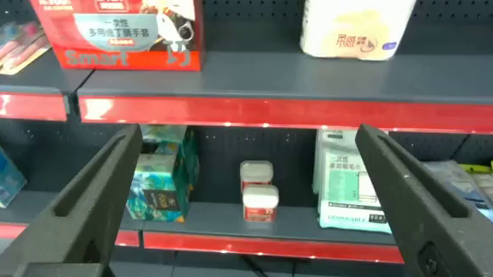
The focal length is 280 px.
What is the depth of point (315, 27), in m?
0.463
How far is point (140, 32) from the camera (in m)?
0.436
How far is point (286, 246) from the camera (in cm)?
70.9
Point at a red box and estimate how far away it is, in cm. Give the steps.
Position in the image: (120, 27)
Endpoints: (44, 27), (202, 27)
Apparent size = 202 - 44 = 158 px
Real size ≈ 25.9 cm
Distance = focal length · real size / apparent size = 280 · 25.9 / 158 = 45.9 cm
